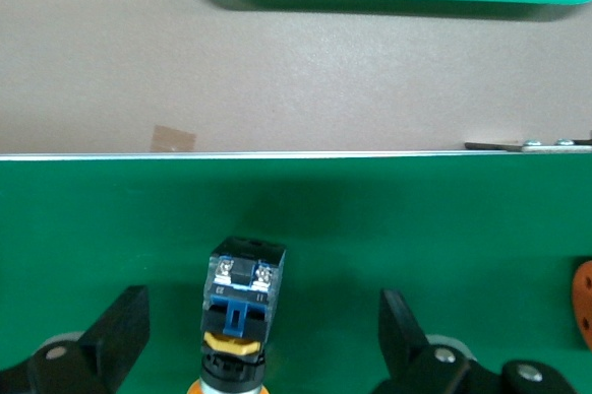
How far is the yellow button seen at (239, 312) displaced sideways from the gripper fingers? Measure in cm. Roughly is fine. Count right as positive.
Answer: -1
